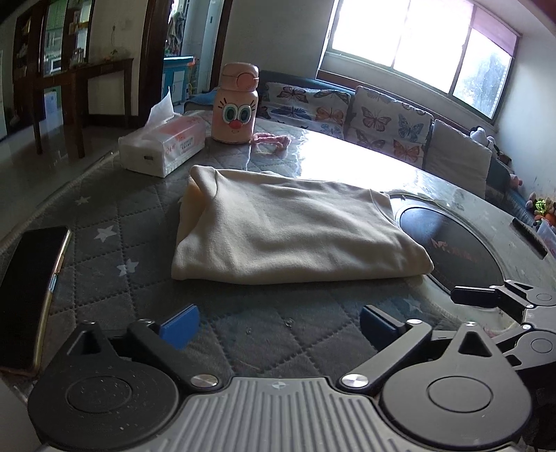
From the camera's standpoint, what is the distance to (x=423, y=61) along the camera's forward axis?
1845 millimetres

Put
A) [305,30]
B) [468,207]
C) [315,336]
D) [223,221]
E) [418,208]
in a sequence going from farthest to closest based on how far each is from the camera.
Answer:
[305,30], [468,207], [418,208], [223,221], [315,336]

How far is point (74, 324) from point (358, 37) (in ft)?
9.488

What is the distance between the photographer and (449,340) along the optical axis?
3.01 inches

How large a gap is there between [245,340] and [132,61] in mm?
2778

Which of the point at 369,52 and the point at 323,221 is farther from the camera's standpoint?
the point at 369,52

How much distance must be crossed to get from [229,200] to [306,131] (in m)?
0.433

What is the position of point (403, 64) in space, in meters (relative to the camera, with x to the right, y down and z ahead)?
(1.253, -1.800, 1.938)

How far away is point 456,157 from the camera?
59.83 inches

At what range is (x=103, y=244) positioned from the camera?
0.211 m

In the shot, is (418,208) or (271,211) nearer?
(271,211)

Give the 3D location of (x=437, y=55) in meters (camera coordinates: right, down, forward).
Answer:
(1.612, -1.918, 1.749)

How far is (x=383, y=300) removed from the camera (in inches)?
9.06

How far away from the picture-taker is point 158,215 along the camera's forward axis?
0.259 m

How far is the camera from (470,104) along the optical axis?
1922mm

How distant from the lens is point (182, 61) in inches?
101.55

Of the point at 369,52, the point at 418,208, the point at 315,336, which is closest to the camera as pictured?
the point at 315,336

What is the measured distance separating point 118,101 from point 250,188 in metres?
2.739

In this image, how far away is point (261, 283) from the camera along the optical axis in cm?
21.3

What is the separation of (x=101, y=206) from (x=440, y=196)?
2.038 feet

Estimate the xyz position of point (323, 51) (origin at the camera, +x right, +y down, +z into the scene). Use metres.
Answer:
(0.336, -1.500, 1.607)

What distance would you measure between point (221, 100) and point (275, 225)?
10.99 inches

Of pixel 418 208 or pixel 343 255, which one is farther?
pixel 418 208
